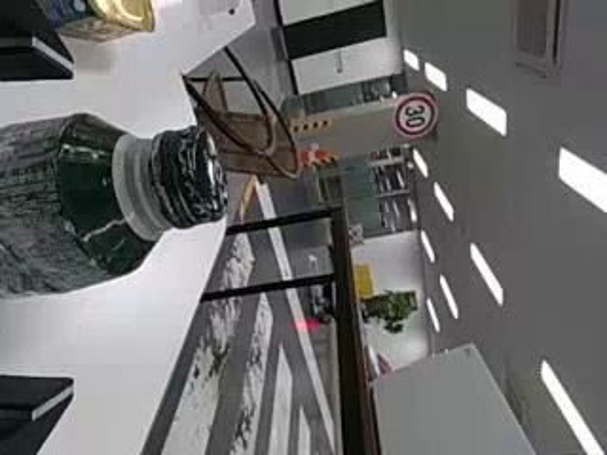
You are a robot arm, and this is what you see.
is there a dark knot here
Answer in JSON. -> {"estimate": false}
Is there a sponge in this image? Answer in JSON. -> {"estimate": false}
Camera-to-dark bottle at (x=25, y=209) range? (Unit: centimeters) Answer in JSON. -> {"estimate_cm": 13.1}
